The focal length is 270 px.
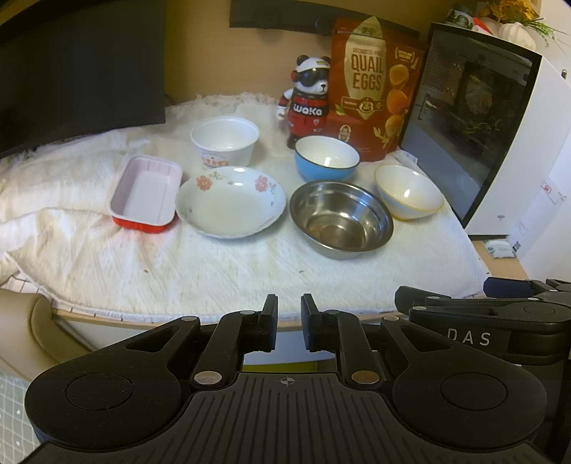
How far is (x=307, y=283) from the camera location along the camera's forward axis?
39.2cm

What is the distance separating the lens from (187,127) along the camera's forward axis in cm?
60.6

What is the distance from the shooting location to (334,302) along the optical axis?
371 mm

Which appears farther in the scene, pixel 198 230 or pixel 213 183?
pixel 213 183

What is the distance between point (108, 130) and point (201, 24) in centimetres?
35.1

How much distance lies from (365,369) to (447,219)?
554 millimetres

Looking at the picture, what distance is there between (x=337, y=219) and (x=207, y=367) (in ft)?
1.468

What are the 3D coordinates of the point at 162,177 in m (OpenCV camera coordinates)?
(-0.252, -0.118, 0.503)

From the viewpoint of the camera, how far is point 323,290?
15.17 inches

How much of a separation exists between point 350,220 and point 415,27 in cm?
59.9

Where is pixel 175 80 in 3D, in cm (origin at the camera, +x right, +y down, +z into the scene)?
(-29.4, -41.3, 59.1)

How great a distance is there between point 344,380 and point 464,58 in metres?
0.676

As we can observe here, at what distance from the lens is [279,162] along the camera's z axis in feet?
2.018

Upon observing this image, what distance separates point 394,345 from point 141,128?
0.663 metres

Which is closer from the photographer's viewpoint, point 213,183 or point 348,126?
point 213,183

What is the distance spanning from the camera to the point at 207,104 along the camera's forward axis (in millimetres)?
616

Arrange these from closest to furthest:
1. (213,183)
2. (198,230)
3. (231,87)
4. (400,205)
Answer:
(198,230)
(400,205)
(213,183)
(231,87)

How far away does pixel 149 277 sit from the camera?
36.1cm

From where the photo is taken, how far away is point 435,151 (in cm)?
56.4

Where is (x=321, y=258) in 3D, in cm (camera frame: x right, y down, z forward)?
(5.8, 3.8, 42.7)

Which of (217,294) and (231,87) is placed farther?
(231,87)

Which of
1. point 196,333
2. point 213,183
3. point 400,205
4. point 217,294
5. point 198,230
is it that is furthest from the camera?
point 213,183

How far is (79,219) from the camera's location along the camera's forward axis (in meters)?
0.399
